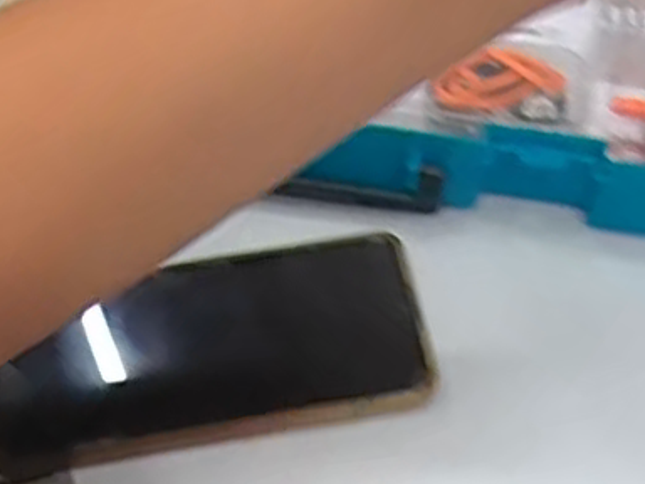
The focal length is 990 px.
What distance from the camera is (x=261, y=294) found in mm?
376

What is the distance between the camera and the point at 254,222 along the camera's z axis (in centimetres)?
38.3

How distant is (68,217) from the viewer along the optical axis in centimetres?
26.4

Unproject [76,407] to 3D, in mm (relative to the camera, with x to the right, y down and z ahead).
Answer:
(-86, 58, 349)

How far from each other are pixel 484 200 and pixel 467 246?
2.9cm

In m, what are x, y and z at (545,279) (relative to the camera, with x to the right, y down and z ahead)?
(0.085, 0.014, 0.378)

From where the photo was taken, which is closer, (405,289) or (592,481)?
(592,481)

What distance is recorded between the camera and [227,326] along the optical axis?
37.0cm

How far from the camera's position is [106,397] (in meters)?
0.353

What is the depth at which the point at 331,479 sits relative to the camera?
0.337 metres

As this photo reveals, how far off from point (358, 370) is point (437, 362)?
2.9 cm

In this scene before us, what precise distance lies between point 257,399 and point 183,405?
26 millimetres

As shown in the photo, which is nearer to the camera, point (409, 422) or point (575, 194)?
point (409, 422)

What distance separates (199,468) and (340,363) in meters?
0.061

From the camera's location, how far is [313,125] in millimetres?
270

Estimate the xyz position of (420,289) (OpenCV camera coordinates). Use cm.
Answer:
(3.7, 1.8, 37.1)

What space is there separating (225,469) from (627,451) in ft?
0.456

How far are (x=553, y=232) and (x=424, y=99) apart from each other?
2.92 inches

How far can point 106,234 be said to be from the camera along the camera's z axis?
27.4 centimetres

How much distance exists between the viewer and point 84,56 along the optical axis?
0.249 meters
